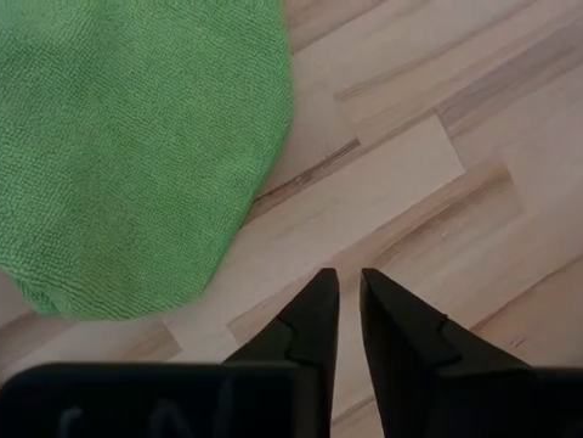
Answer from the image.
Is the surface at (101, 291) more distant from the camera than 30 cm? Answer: No.
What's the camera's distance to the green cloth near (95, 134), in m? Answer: 0.21 m.
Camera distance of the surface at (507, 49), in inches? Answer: 9 in.
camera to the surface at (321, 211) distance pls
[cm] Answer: 24 cm.
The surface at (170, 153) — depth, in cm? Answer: 22 cm.
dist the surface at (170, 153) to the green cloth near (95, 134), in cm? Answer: 4 cm.
